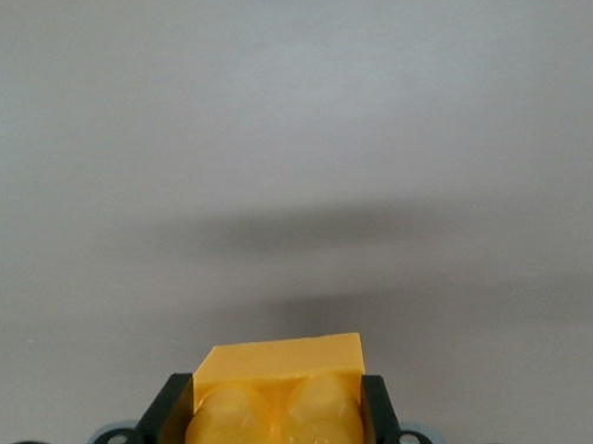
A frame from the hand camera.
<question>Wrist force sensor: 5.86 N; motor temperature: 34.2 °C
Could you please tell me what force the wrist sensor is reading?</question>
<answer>The wrist force sensor is reading 5.86 N.</answer>
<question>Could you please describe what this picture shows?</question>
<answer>It shows a mostly bare grey surface with soft shadows, and a yellow block-like piece with rounded bumps between black parts at the bottom edge.</answer>
<question>Answer this for the image: the yellow block seen at (279,402) closer to the camera than the point at (373,258)?</question>
<answer>Yep.</answer>
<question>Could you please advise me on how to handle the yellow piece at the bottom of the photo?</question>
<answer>If it needs to be moved, please hold it gently but firmly by its flat sides, as the rounded parts may be slippery.</answer>
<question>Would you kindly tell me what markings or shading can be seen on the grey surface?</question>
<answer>The grey surface is mostly plain, with blurry darker bands of shadow across it.</answer>
<question>At what distance from the camera does the point at (554,442) appear (cm)?</question>
<answer>33.7 centimeters.</answer>
<question>How far back from the lens is the point at (587,72) (cm)?</question>
<answer>29.1 centimeters.</answer>
